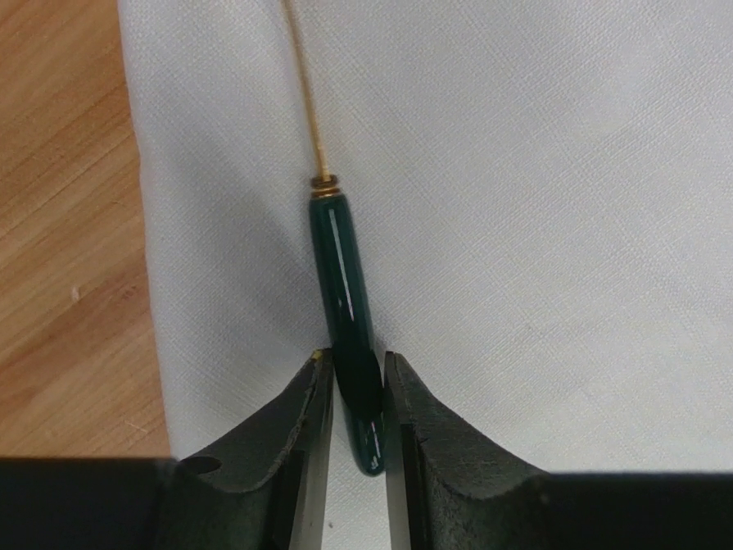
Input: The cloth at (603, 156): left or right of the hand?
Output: right
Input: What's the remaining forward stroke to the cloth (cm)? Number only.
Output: 4.6
